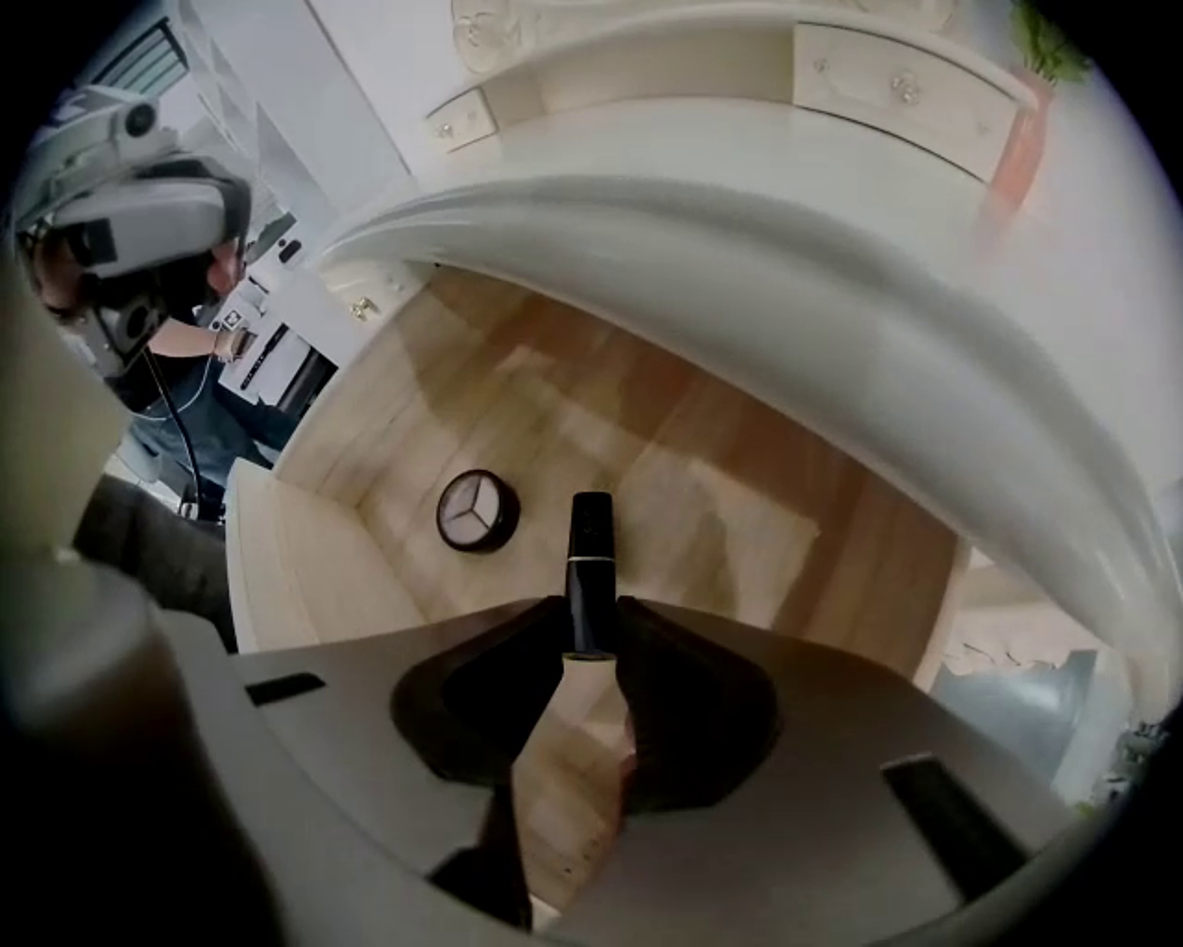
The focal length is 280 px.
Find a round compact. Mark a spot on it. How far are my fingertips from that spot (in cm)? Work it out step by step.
Where the fingertips would meet: pixel (577, 601), depth ~ 10.7 cm
Round compact: pixel (477, 511), depth ~ 15.3 cm
Ahead = object depth - fingertip depth = 15.3 - 10.7 = 4.6 cm
Right of the fingertips ~ -6.0 cm
Down from the fingertips ~ -2.9 cm
Total distance = sqrt(ahead**2 + right**2 + down**2) = sqrt(4.6**2 + (-6.0)**2 + (-2.9)**2) = 8.1 cm
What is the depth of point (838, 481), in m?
0.127
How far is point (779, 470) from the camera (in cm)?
13.9
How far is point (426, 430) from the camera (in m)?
0.205
